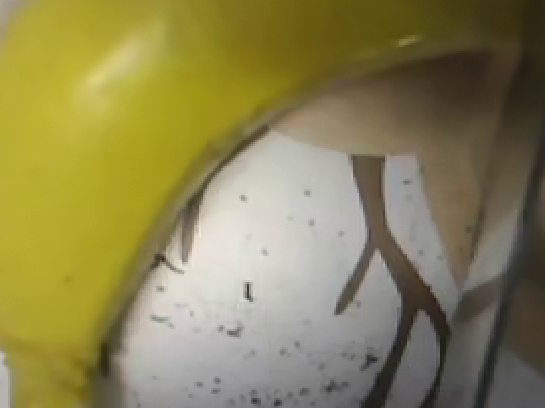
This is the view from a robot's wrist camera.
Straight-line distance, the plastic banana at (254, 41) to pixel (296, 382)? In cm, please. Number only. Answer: 5.9
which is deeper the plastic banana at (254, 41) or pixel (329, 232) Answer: pixel (329, 232)
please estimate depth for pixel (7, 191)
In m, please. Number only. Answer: 0.132
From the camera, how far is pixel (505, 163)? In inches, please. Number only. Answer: 6.1
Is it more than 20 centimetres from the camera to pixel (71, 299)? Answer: No.
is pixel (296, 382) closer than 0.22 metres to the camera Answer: Yes.
